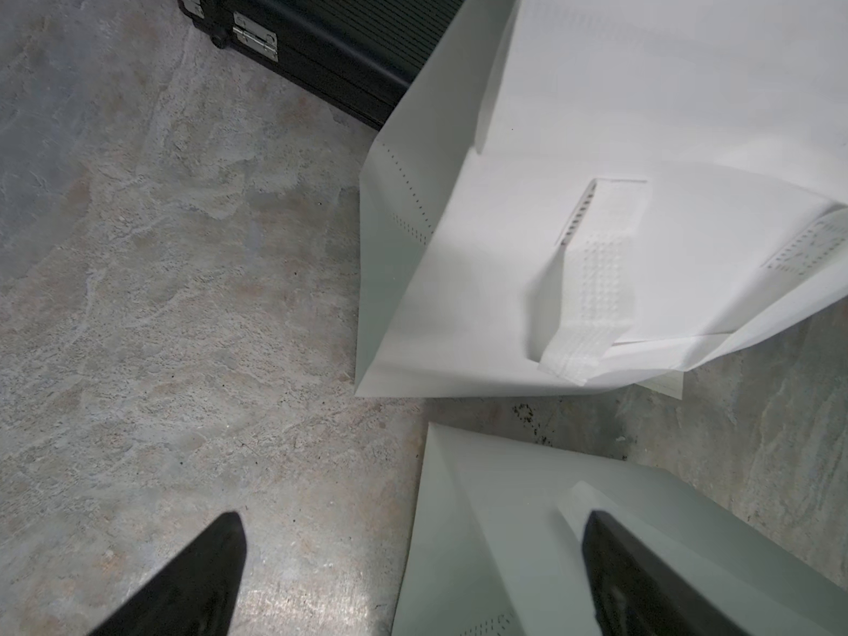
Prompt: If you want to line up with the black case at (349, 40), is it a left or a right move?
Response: Left.

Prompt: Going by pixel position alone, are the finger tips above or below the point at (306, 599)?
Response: Above.

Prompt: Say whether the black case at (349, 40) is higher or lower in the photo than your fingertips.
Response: Higher.

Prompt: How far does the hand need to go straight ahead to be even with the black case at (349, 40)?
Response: About 254 millimetres.

